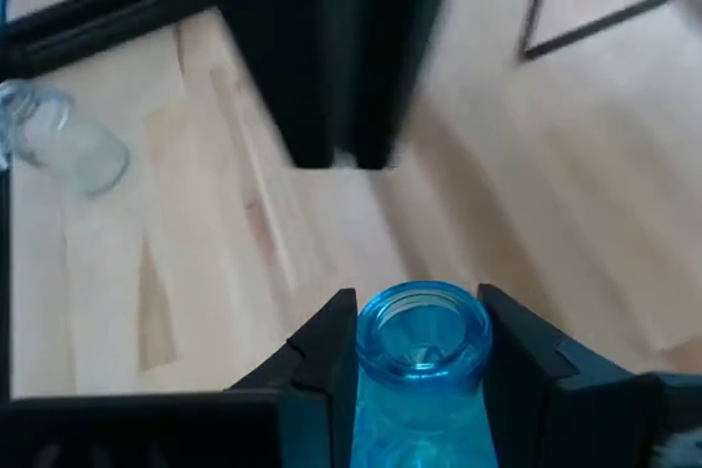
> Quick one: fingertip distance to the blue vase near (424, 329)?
Approximately 1.1 centimetres.
